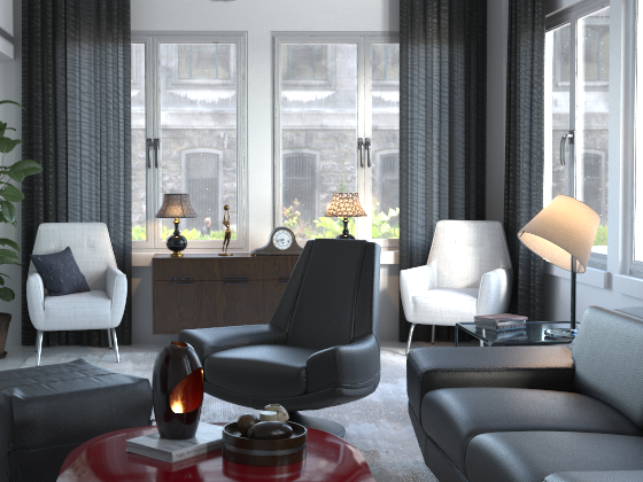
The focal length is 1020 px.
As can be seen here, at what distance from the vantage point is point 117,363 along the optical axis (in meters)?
6.01

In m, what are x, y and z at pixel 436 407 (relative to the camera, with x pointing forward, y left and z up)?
(3.48, -0.39, -0.56)

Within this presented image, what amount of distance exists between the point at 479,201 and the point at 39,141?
293 centimetres

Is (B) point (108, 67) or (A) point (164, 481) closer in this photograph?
(A) point (164, 481)

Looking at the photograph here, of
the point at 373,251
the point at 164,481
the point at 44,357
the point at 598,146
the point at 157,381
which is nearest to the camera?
the point at 164,481

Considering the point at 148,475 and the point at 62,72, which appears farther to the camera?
the point at 62,72

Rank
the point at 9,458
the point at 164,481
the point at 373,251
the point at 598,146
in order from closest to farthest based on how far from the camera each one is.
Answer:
the point at 164,481 < the point at 9,458 < the point at 373,251 < the point at 598,146

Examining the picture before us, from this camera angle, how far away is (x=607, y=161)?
18.2 ft

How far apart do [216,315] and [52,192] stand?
136 cm

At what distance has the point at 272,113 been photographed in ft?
22.3

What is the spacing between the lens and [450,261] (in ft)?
22.0

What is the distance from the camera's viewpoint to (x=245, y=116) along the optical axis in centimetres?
679

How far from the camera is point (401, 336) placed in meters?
6.85

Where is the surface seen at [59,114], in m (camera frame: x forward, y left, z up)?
(6.51, 1.71, 0.83)

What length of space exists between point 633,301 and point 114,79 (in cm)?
348

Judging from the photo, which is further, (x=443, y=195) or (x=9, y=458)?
(x=443, y=195)

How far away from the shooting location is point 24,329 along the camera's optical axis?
659cm

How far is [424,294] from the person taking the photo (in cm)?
630

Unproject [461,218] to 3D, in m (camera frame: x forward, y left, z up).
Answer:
(6.84, -0.92, 0.15)

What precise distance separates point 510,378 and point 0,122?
3880 mm

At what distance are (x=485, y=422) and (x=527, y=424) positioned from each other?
13 cm

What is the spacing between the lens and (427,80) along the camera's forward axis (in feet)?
22.2

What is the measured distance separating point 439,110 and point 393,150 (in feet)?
1.33
